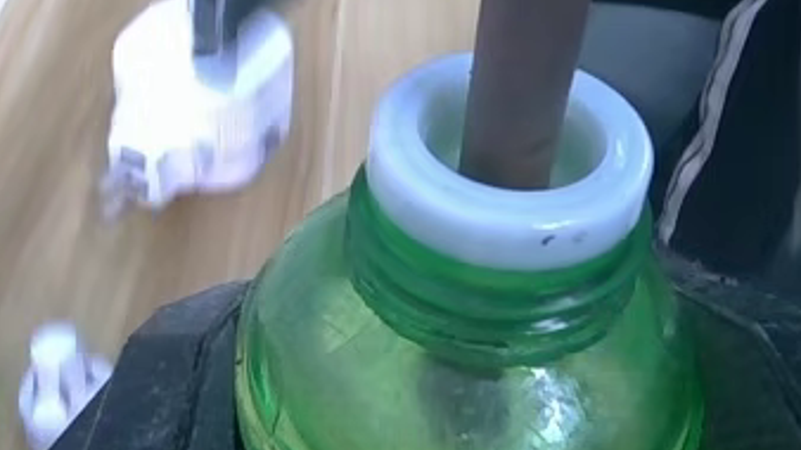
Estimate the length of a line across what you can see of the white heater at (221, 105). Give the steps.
Actual size ≈ 6.0 cm
Edges: (114, 99), (289, 110)
Apparent size = sqrt((289 - 114)^2 + (110 - 99)^2) = 175 px
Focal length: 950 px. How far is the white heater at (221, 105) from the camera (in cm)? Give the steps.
Depth = focal length * actual size / apparent size = 950 * 6.0 / 175 = 32.6 cm
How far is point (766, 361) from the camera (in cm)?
7.2
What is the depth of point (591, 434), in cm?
7.4
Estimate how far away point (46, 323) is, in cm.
28.3
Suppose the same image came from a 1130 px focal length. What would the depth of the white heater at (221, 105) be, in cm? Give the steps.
Depth = focal length * actual size / apparent size = 1130 * 6.0 / 175 = 38.7 cm
